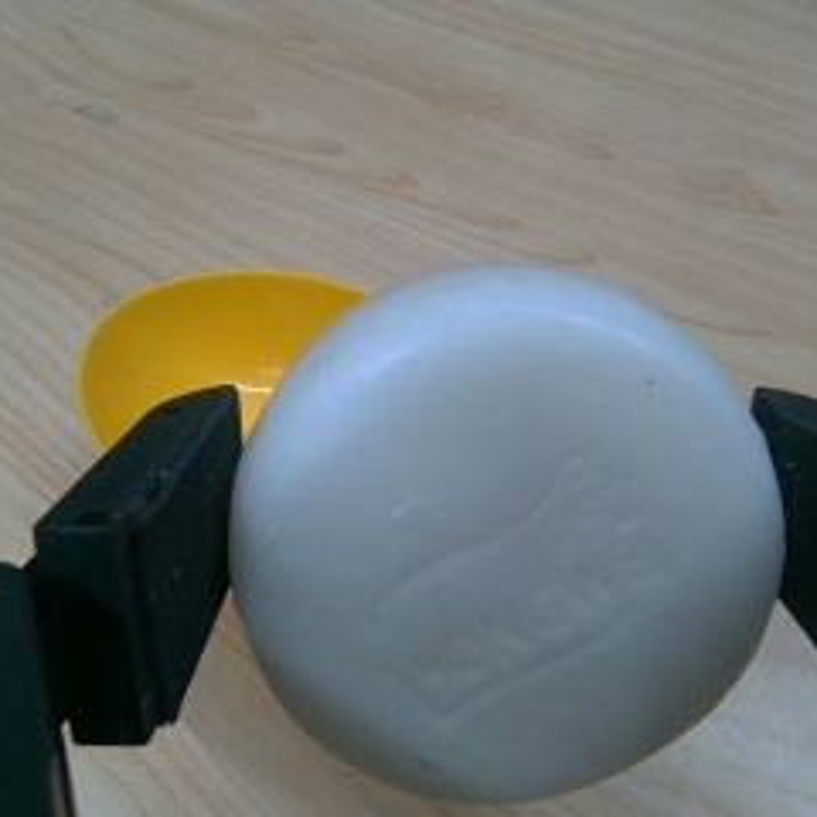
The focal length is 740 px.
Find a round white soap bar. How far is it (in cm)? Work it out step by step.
Location: (508, 508)
Edges: (242, 618), (765, 444)
Apparent size = √((765 - 242)² + (618 - 444)²) = 551 px
True size ≈ 6.2 cm
Depth = focal length · true size / apparent size = 740 · 6.2 / 551 = 8.3 cm
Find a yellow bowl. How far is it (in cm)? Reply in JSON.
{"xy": [219, 328], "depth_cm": 19.6}
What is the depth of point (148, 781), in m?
0.173
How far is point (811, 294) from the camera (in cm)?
25.8
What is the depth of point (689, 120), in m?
0.318
